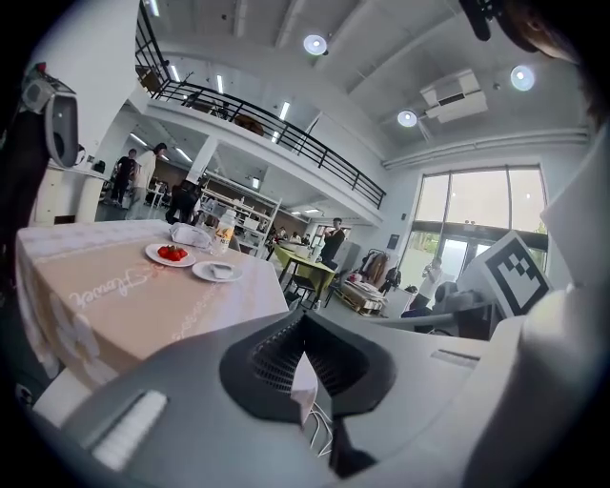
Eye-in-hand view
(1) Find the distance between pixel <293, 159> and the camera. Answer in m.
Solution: 3.136 m.
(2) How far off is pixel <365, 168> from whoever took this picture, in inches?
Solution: 166.1 in.
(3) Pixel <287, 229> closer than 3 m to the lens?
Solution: No.
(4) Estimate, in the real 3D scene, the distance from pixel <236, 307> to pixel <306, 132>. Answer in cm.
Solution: 451.9 cm.
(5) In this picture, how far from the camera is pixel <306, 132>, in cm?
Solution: 345.9 cm.
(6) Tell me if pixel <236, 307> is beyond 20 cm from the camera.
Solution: Yes.
